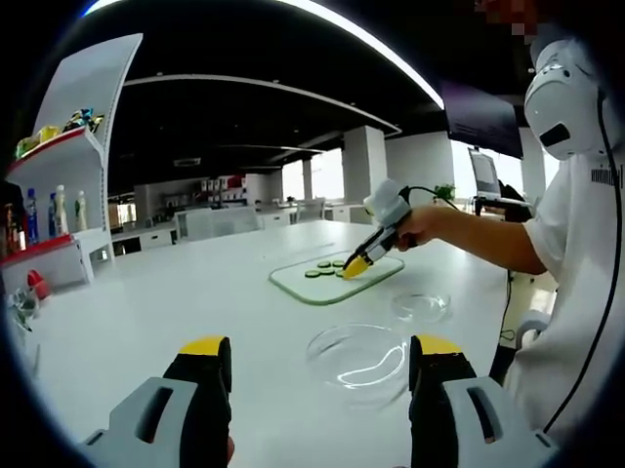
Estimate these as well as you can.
Check whether pixel 397,277 lies at a greater depth than pixel 469,137. True or false? Answer: false
Work out how far pixel 197,232 is from the camera's viewpoint. Answer: 40.7 inches
Looking at this photo, what's the depth of pixel 288,195? Answer: 235.7 inches
What depth does the camera see pixel 312,225 at? Answer: 49.0 inches
Out of pixel 453,323 and pixel 296,225, which is closer in? Answer: pixel 453,323
